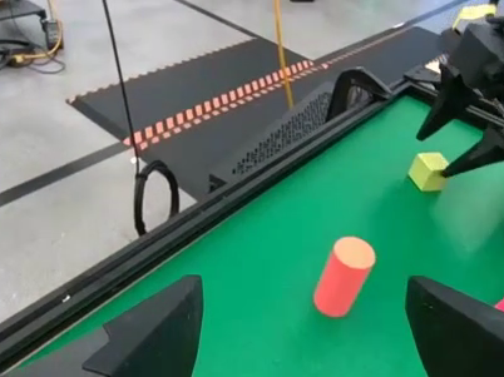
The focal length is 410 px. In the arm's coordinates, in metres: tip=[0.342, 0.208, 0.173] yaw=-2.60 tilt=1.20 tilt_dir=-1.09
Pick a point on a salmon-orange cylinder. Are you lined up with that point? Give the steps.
Salmon-orange cylinder: at (344, 277)
Spot straight below the gripper: below the picture
Offset right in the picture ≈ 0.064 m
Offset up in the picture ≈ 0.119 m
Picture right, in the arm's axes = (cos(yaw), sin(yaw)) = (cos(-2.60), sin(-2.60)) = (-0.857, -0.516)
Picture up, in the arm's axes = (-sin(yaw), cos(yaw)) = (0.516, -0.857)
Move = offset right × picture right + offset up × picture up = 0.064 × (-0.857, -0.516) + 0.119 × (0.516, -0.857) = (0.007, -0.135) m
Goal = tip + move = (0.342, 0.208) + (0.007, -0.135) = (0.349, 0.073) m
Distance to move = √(0.007² + (-0.135)²) = 0.135 m
Lined up (within 0.02 m)? 0.135 ≥ 0.02, so no
